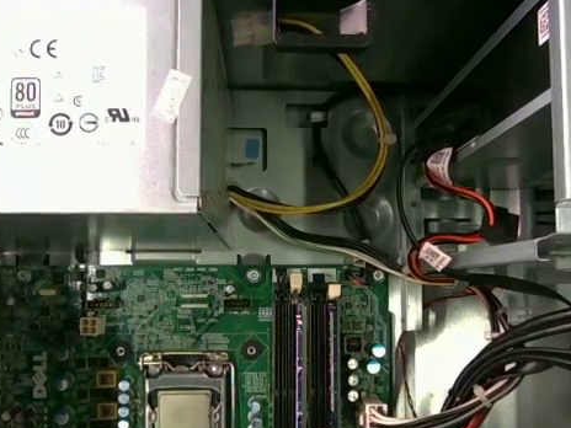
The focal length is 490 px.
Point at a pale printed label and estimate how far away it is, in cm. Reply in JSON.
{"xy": [20, 81], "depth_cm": 14.2}
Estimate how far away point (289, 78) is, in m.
0.28
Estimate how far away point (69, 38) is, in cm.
14.3
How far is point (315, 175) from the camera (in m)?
0.30
